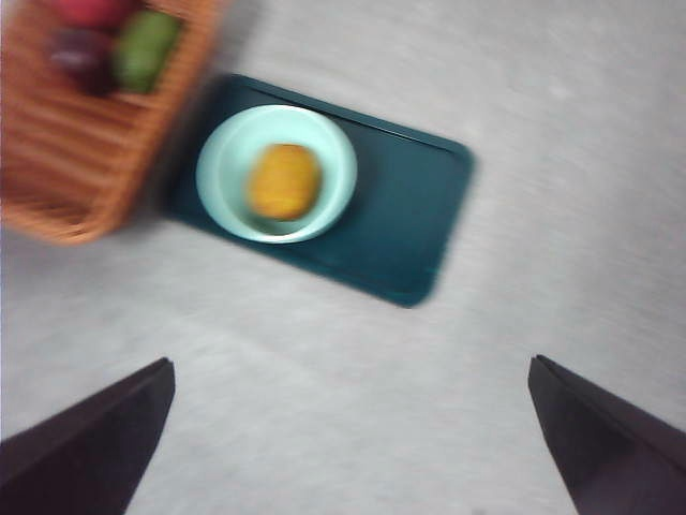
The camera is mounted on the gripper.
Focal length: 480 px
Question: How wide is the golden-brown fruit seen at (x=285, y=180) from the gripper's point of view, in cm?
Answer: 6.0 centimeters

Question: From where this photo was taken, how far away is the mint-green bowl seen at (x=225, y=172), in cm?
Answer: 40.9 centimeters

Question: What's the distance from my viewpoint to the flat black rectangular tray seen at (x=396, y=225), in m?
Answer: 0.433 meters

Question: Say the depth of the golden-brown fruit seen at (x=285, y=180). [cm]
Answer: 39.8 centimeters

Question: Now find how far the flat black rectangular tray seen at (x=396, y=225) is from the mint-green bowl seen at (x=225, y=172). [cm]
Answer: 15.5 centimeters

